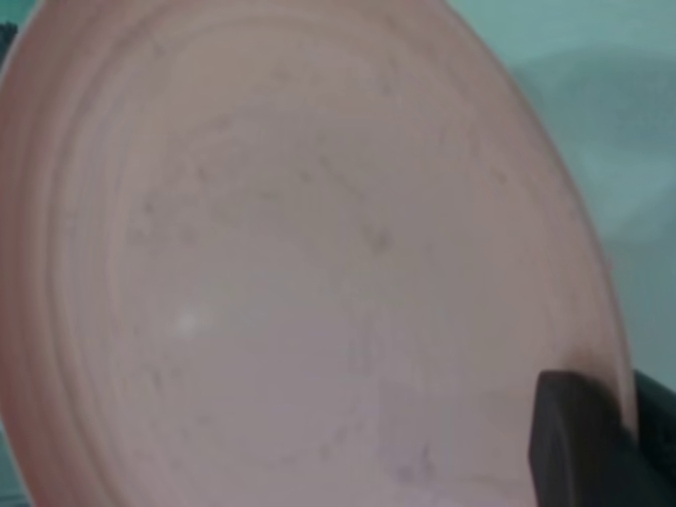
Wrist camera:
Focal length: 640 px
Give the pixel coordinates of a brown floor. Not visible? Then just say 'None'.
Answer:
None
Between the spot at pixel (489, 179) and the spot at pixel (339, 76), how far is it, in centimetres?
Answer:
3.9 centimeters
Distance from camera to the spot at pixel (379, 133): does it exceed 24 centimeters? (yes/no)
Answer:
no
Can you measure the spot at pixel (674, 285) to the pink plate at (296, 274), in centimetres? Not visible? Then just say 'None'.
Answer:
11.4 centimeters
